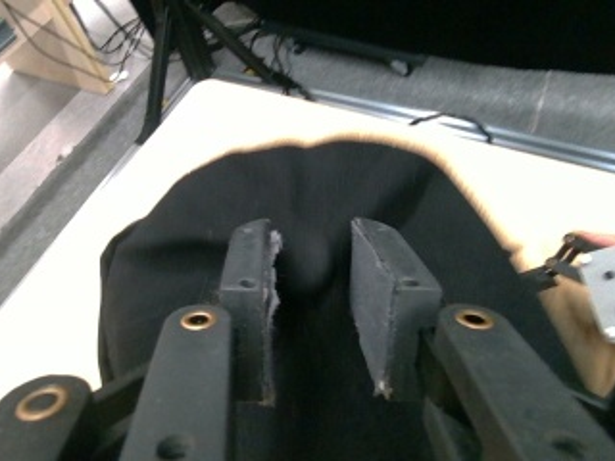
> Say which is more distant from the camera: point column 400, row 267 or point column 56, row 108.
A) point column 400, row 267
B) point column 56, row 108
B)
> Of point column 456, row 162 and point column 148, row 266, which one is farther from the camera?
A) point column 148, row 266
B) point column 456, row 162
B)
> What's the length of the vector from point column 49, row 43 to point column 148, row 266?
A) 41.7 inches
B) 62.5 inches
B)
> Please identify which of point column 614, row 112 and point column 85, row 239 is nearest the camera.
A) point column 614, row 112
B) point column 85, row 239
B)
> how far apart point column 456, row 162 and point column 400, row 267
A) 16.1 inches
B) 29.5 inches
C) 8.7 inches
A)
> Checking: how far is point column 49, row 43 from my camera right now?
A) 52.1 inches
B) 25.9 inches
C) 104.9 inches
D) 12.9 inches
A)
